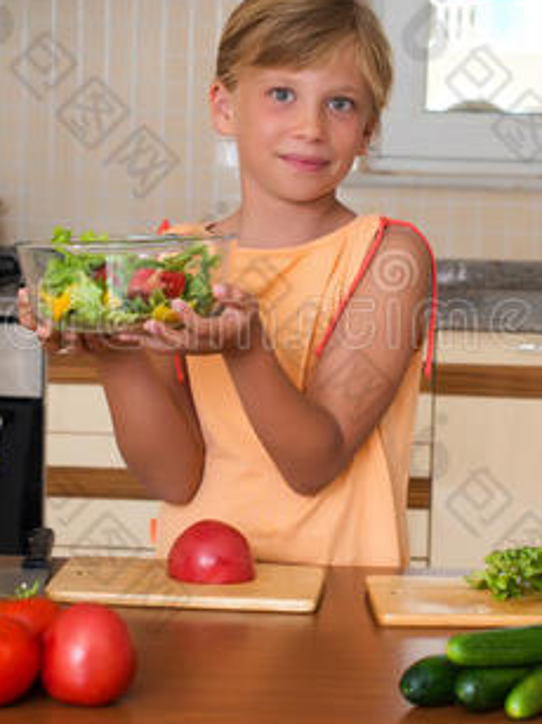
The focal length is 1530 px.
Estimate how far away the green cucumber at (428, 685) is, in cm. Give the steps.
Edge pixels: (398, 681), (456, 681)
Real size ≈ 4.4 cm
Size in pixels = 456 − 398 = 58 px
Depth = focal length × real size ÷ size in pixels = 1530 × 4.4 ÷ 58 = 116.1 cm
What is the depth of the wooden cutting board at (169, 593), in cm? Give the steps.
Edge pixels: (51, 578), (323, 592)
Real size ≈ 25.5 cm
Size in pixels = √((323 − 51)² + (592 − 578)²) = 272 px
Depth = focal length × real size ÷ size in pixels = 1530 × 25.5 ÷ 272 = 143.4 cm
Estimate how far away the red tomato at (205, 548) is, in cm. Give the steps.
Edge pixels: (165, 561), (255, 561)
Real size ≈ 8.5 cm
Size in pixels = 255 − 165 = 90 px
Depth = focal length × real size ÷ size in pixels = 1530 × 8.5 ÷ 90 = 144.5 cm
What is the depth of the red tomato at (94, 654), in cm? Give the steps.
Edge pixels: (88, 603), (88, 707)
Real size ≈ 7.7 cm
Size in pixels = 707 − 603 = 104 px
Depth = focal length × real size ÷ size in pixels = 1530 × 7.7 ÷ 104 = 113.3 cm
